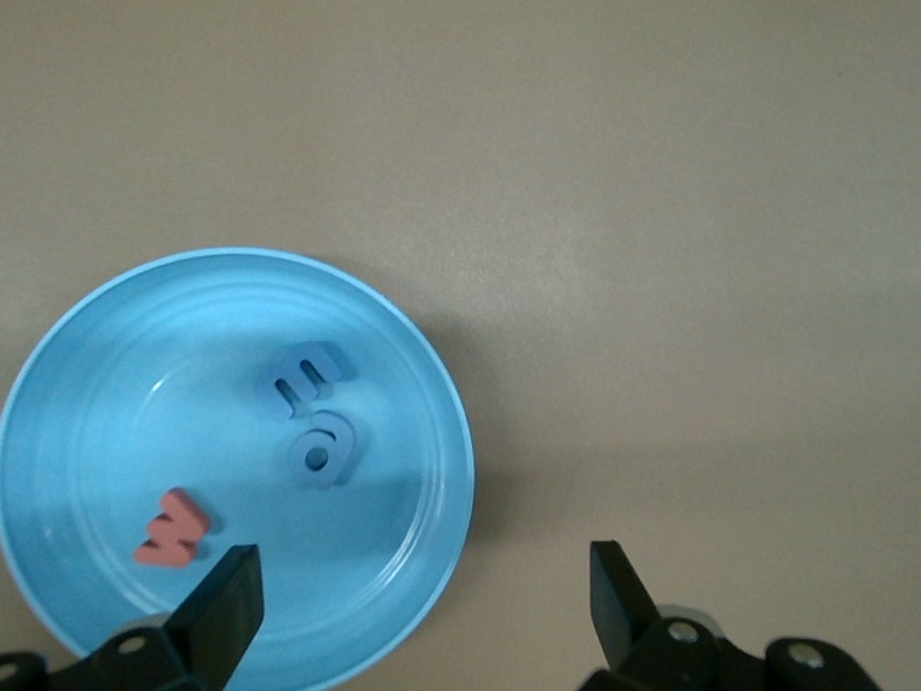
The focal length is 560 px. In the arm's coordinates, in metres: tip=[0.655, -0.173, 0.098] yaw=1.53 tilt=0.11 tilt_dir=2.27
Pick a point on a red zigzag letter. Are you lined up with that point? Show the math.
Red zigzag letter: at (171, 527)
Spot straight below the gripper: (422, 468)
Error right in the image: about -0.112 m
Error up in the image: about -0.023 m
Image right, in the arm's axes = (cos(yaw), sin(yaw)) = (cos(1.53), sin(1.53)) = (0.041, 0.999)
Image up, in the arm's axes = (-sin(yaw), cos(yaw)) = (-0.999, 0.041)
Move = error right * image right + error up * image up = -0.112 * (0.041, 0.999) + (-0.023) * (-0.999, 0.041) = (0.018, -0.113) m
New position = tip + move = (0.655, -0.173) + (0.018, -0.113) = (0.673, -0.286) m
Length of the move = sqrt(0.018^2 + (-0.113)^2) = 0.114 m
Lined up (within 0.02 m)? 0.114 >= 0.02, so no
